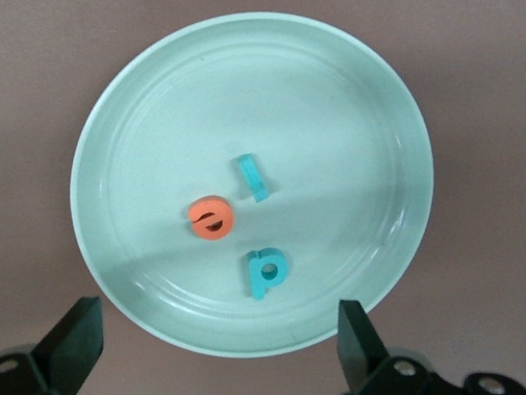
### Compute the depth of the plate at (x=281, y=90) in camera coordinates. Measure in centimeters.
22.5 cm.

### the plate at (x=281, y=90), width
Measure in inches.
Somewhere near 7.7 in.

